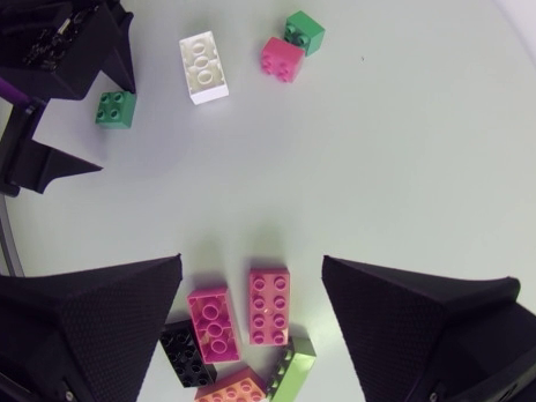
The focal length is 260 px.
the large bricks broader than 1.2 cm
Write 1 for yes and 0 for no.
1
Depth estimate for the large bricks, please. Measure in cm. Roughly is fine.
19
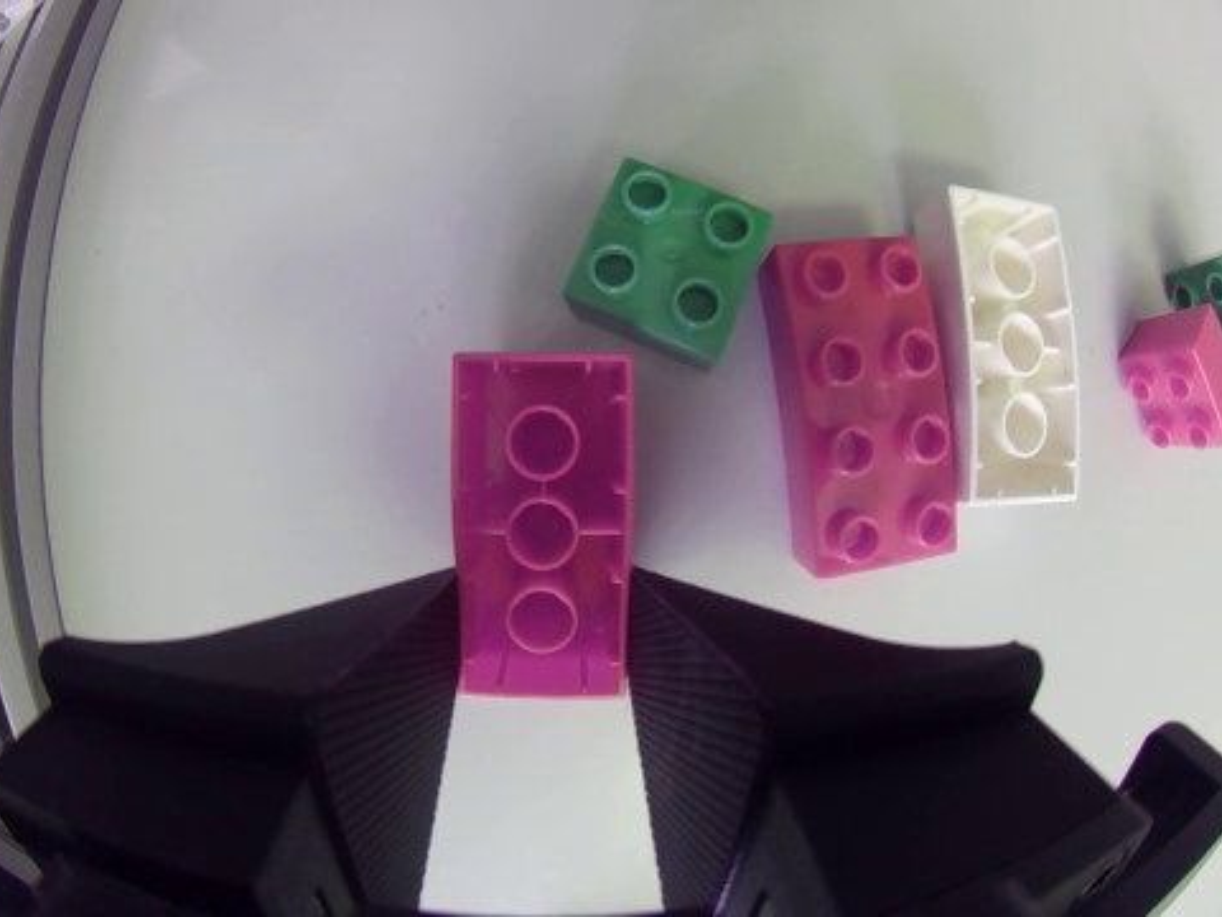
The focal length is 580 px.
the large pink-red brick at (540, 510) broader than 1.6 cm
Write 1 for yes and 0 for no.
1
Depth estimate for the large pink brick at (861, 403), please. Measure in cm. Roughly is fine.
9
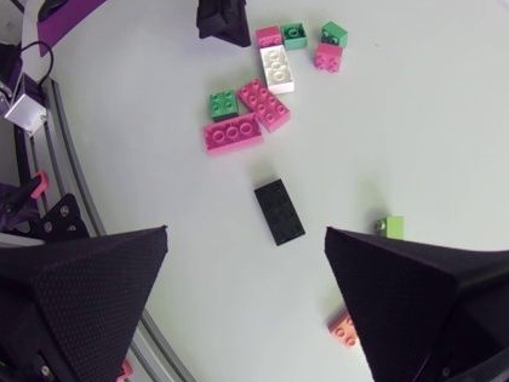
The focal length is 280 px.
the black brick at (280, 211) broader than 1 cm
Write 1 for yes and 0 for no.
1
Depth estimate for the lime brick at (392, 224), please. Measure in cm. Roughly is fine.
24
